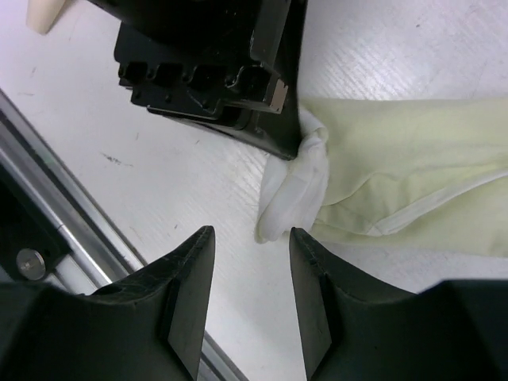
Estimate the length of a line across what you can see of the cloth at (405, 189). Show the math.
Actual size ≈ 8.8 cm
Edge pixels: (405, 101), (405, 246)
Size in pixels = 246 − 101 = 145 px
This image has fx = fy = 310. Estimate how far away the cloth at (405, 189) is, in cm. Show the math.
Depth = focal length × actual size ÷ size in pixels = 310 × 8.8 ÷ 145 = 18.8 cm
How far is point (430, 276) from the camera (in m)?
0.192
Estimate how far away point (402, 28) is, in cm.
17.2
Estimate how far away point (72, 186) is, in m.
0.256
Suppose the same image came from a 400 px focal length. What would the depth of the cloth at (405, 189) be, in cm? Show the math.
Depth = focal length × actual size ÷ size in pixels = 400 × 8.8 ÷ 145 = 24.3 cm
